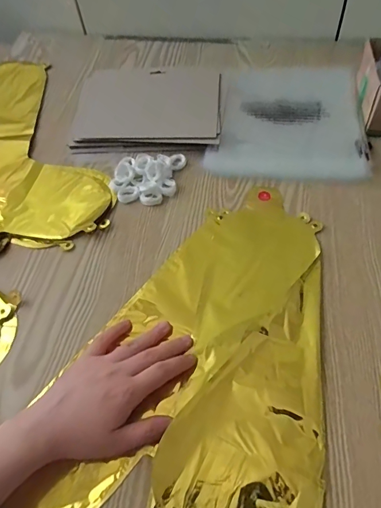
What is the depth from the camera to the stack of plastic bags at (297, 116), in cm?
55.3
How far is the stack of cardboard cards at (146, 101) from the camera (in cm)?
58.3
